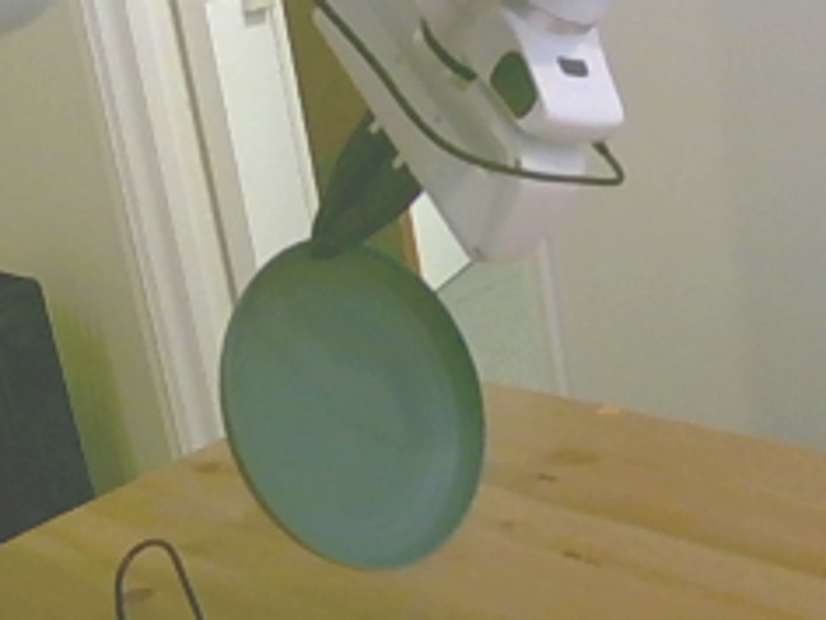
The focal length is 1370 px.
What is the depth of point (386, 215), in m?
0.787
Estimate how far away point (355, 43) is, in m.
0.771
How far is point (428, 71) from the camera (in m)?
0.739
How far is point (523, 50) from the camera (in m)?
0.679
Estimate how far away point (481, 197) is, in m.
0.711
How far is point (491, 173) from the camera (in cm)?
70.9
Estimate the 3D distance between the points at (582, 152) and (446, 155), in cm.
7.3
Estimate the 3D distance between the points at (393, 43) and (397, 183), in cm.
7.7
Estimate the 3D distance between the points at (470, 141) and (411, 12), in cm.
8.3
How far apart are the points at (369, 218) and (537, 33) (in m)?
0.166
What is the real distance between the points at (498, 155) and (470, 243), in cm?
4.8
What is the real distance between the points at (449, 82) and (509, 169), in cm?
6.7
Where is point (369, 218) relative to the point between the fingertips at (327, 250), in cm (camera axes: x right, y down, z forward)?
3.0, -1.9, -3.2
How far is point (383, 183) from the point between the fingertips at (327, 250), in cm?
7.2
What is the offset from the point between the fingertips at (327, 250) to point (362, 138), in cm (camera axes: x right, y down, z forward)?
2.7, -6.5, -3.5
